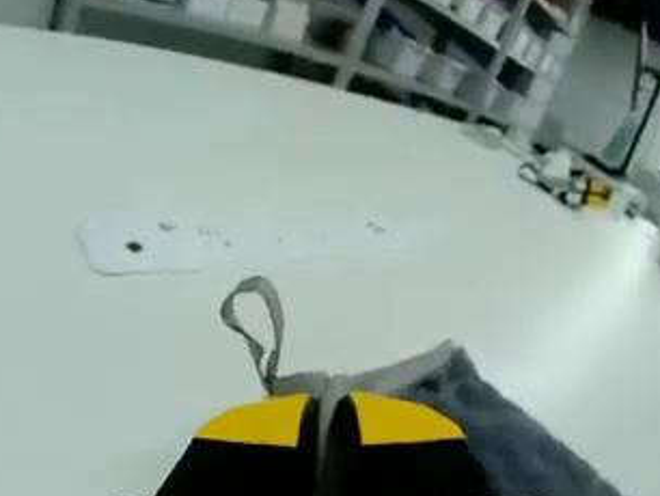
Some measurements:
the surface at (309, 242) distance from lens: 35.3 cm
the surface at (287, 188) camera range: 42.7 cm
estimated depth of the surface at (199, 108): 53.5 cm
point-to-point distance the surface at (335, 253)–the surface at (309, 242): 2.2 cm
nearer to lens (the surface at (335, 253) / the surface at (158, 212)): the surface at (158, 212)
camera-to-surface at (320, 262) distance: 33.5 cm
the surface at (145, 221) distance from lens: 28.8 cm
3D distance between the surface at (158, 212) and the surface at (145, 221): 1.8 cm
